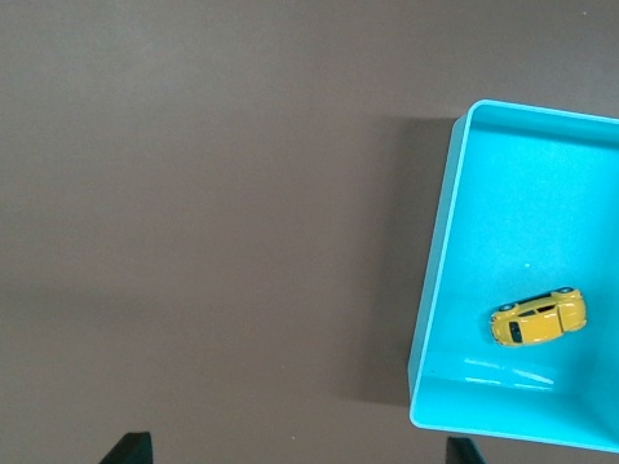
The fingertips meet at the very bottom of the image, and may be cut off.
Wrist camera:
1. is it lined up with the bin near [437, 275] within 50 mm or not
No.
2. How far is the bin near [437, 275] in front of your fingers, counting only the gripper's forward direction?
30.2 cm.
